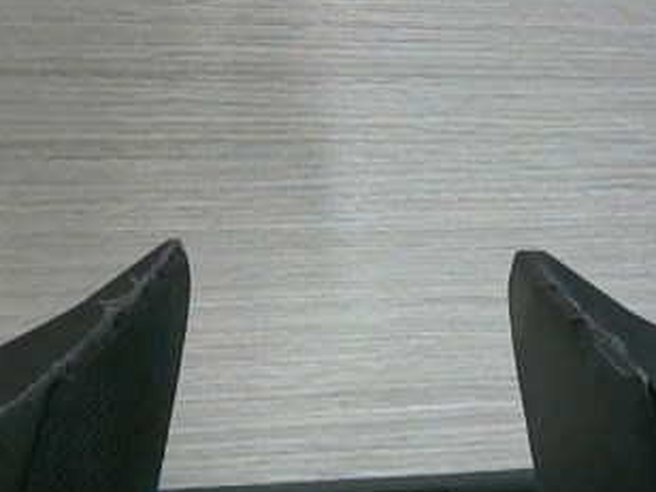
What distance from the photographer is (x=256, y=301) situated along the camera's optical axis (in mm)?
328

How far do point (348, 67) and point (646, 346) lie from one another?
231mm

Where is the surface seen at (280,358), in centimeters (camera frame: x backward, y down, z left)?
(-33.5, 4.3, 1.8)

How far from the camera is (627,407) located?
8.8 cm

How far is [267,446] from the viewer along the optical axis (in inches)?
13.48

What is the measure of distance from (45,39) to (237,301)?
119 mm

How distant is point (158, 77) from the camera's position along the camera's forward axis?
305mm

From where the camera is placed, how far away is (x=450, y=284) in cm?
33.7

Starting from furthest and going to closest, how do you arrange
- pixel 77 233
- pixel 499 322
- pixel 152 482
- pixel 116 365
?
1. pixel 499 322
2. pixel 77 233
3. pixel 152 482
4. pixel 116 365

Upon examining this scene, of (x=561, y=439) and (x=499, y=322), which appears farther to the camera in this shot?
(x=499, y=322)

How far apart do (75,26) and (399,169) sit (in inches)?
5.13

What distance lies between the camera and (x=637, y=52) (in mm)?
325

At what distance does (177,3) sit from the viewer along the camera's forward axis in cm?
30.0

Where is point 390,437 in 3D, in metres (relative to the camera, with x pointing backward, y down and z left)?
(-0.348, 0.077, -0.026)

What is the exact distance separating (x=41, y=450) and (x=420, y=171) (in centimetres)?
25.3

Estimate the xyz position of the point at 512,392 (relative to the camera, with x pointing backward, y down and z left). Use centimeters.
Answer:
(-35.1, 6.1, -7.7)

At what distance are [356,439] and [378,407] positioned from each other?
0.016 meters

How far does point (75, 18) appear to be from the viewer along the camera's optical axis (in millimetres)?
297

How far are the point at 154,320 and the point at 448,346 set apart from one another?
0.229 metres

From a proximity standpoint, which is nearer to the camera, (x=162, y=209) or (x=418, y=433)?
(x=162, y=209)

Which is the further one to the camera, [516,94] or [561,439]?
[516,94]

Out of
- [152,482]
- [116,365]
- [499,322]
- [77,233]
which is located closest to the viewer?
[116,365]

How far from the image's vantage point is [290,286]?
0.329 meters
